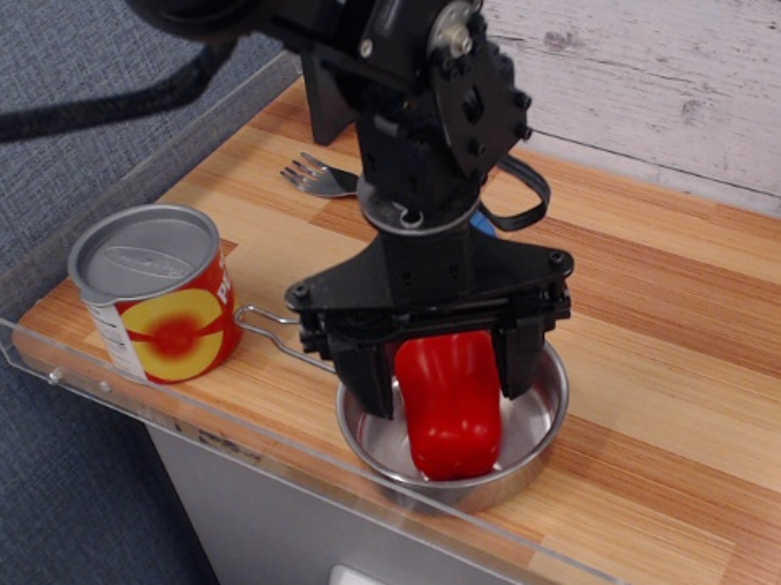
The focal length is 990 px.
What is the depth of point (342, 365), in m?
0.360
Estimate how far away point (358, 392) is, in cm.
37.6
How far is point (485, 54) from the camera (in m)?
0.273
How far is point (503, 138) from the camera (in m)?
0.304
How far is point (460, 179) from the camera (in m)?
0.304
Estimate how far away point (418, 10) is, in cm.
24.2
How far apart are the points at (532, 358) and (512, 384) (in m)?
0.018
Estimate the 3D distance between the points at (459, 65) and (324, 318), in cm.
12.6
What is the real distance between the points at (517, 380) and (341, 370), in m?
0.070
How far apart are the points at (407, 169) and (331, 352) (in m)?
0.088
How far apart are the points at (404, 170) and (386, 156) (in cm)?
0.7
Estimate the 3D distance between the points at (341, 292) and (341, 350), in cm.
2.1
